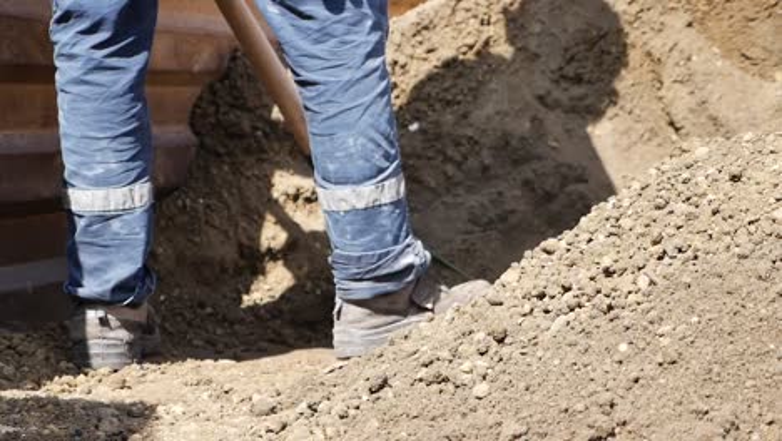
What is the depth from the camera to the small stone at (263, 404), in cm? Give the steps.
Opposite edges: (250, 406), (277, 406)
Actual span across the view: about 5.4 cm
Span in the image = 277 - 250 = 27 px
Focal length: about 2600 px
Distance from the camera = focal length * actual span / span in the image = 2600 * 5.4 / 27 = 520.0 cm
